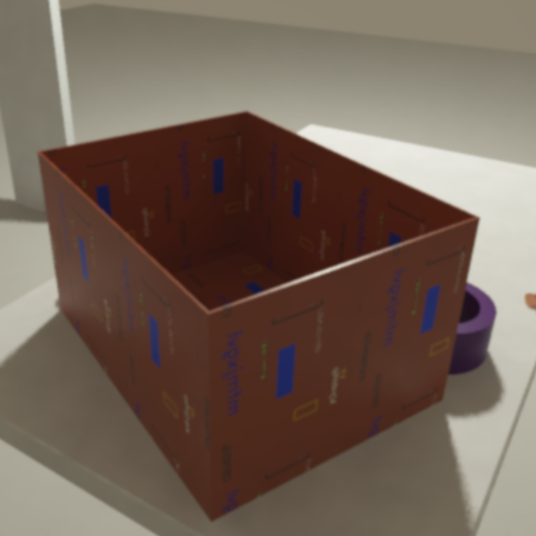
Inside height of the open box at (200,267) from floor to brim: 18.0 centimeters
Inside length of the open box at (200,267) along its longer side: 31.4 centimeters
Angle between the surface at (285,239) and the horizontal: 90°
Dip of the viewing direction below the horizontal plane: 31°
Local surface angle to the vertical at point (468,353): 0°
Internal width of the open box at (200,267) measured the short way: 23.7 centimeters
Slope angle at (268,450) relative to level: 90°
